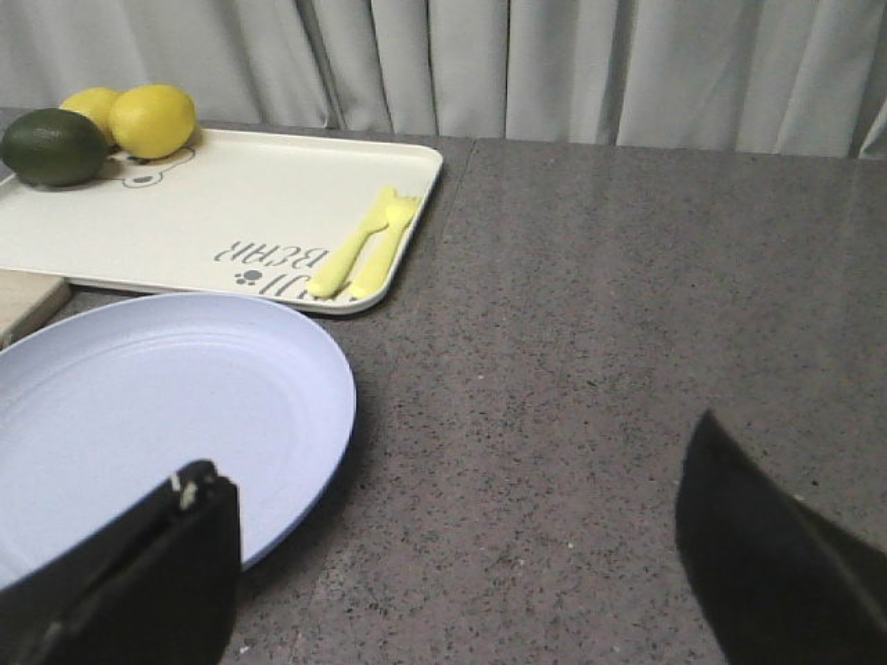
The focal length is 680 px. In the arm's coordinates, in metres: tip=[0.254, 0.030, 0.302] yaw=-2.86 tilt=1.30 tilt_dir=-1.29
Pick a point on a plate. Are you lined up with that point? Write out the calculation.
Plate: at (139, 416)
Going straight down, the gripper lands: below the image
Offset right in the image ≈ -0.185 m
Offset up in the image ≈ 0.214 m
Image right, in the arm's axes = (cos(yaw), sin(yaw)) = (cos(-2.86), sin(-2.86)) = (-0.961, -0.278)
Image up, in the arm's axes = (-sin(yaw), cos(yaw)) = (0.278, -0.961)
Move = offset right · image right + offset up · image up = -0.185 · (-0.961, -0.278) + 0.214 · (0.278, -0.961) = (0.237, -0.154) m
Target = tip + move = (0.254, 0.030) + (0.237, -0.154) = (0.491, -0.124) m
Length of the move = √(0.237² + (-0.154)²) = 0.283 m
Lined up (within 0.02 m)? 0.283 ≥ 0.02, so no
